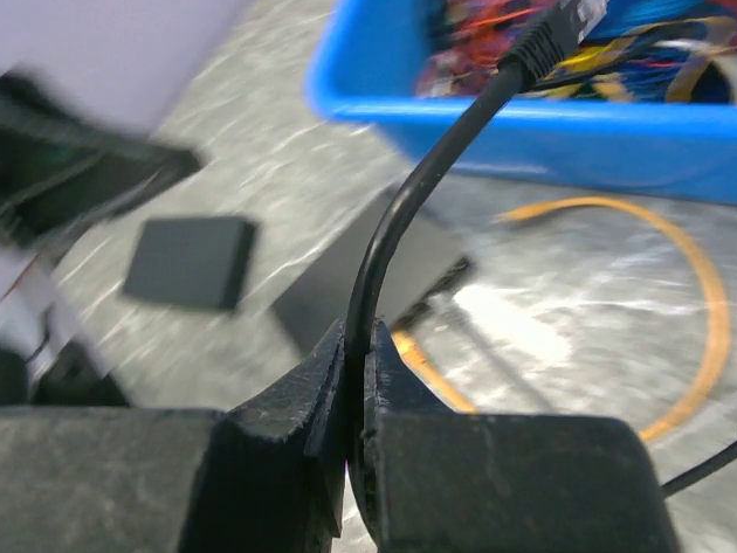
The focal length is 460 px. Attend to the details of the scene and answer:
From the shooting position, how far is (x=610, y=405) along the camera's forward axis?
0.976 feet

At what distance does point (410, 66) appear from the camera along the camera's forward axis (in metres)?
0.411

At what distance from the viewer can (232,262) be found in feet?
1.507

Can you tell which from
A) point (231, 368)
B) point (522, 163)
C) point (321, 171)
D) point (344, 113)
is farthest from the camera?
point (321, 171)

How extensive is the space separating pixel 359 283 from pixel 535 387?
0.250 metres

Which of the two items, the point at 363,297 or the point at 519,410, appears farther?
the point at 519,410

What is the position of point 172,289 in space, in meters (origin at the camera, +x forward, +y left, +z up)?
(0.487, 0.206, -0.014)

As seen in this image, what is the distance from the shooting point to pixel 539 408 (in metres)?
0.316

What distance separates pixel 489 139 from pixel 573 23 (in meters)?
0.193

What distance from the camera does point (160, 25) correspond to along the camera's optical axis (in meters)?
0.627

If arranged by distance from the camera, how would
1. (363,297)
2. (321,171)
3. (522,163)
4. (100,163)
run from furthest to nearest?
1. (321,171)
2. (522,163)
3. (100,163)
4. (363,297)

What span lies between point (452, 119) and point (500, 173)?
0.116m

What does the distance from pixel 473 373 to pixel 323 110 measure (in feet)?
0.723

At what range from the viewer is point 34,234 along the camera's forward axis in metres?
0.232

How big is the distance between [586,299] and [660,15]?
0.200m

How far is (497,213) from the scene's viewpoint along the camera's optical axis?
14.83 inches

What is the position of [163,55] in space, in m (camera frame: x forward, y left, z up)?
(0.647, 0.290, 0.312)

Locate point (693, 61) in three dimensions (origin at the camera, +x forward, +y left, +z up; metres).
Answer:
(0.284, -0.205, 0.136)

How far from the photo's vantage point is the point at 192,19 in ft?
2.127

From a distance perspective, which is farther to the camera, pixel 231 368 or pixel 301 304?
pixel 231 368

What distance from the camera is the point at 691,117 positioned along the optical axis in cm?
21.0

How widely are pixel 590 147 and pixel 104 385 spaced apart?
1.723ft

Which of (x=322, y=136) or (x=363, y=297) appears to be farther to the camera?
(x=322, y=136)
